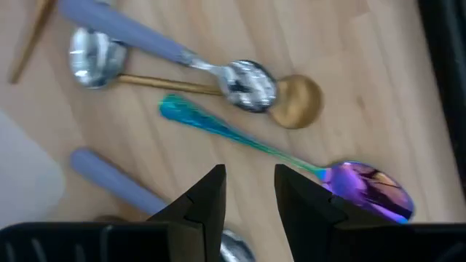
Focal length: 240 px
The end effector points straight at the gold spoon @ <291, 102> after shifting 0.035 metres to the right and 0.015 metres up.
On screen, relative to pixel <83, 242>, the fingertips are higher.
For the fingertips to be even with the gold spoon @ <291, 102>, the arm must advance 0.078 metres.
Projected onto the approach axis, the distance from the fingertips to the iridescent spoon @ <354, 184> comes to 0.059 metres.
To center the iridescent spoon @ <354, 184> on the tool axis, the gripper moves 0.085 metres to the right and 0.045 metres down.
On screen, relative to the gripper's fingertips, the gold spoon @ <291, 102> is higher.
